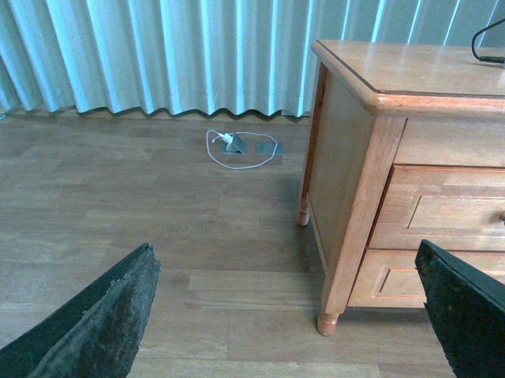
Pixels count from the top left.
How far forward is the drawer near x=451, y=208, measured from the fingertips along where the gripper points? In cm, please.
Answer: 29.4
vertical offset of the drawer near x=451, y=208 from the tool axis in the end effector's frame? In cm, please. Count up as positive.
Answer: -17.3
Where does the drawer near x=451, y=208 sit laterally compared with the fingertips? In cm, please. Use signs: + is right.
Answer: 27.4
